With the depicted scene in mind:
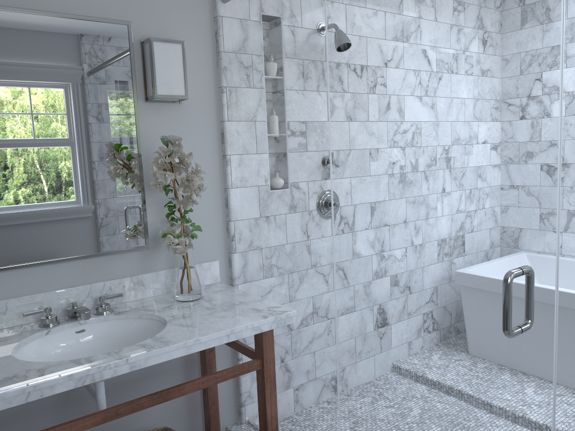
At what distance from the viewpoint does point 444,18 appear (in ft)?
18.2

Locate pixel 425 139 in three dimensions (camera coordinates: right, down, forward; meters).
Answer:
(1.41, -0.78, 5.08)

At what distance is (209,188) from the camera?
2408 millimetres

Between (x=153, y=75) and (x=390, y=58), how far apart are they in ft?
12.5

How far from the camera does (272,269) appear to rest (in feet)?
15.5

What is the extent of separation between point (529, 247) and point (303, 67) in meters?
2.96

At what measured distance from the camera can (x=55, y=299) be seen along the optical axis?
2011mm

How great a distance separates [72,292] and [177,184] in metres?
0.65

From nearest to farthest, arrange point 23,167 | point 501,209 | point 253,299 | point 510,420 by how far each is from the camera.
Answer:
1. point 23,167
2. point 253,299
3. point 510,420
4. point 501,209

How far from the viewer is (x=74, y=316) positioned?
6.46ft

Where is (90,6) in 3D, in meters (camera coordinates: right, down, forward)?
(-0.80, -0.85, 2.03)

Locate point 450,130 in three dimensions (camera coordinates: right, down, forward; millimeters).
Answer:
(1692, -885, 5182)

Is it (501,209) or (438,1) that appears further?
(438,1)

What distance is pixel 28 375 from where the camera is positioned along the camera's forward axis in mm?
1471

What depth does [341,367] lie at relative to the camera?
421 cm

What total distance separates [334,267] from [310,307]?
0.41m

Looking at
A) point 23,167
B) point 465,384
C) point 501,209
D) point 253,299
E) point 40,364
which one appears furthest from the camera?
point 501,209

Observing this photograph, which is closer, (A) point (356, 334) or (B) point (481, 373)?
(B) point (481, 373)

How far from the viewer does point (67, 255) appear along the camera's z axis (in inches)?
79.5

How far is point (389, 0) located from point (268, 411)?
16.2ft

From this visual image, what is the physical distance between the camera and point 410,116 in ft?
16.9

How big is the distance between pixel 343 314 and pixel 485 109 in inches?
111

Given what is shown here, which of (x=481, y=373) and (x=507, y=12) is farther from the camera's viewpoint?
(x=507, y=12)
